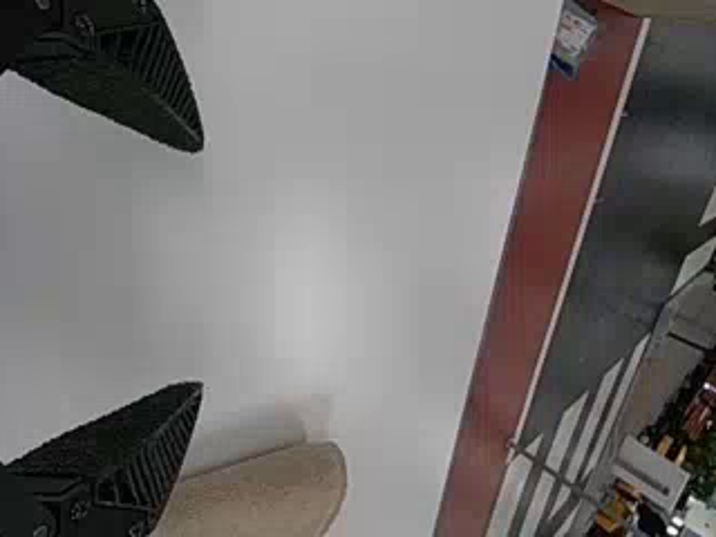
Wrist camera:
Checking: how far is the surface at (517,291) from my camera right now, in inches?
101.3in
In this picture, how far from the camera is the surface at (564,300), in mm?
3117mm
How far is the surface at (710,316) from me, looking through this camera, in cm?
788.3cm
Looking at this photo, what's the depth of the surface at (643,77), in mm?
2656mm
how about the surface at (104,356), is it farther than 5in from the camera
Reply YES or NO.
YES
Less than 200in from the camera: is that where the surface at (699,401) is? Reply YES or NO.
NO
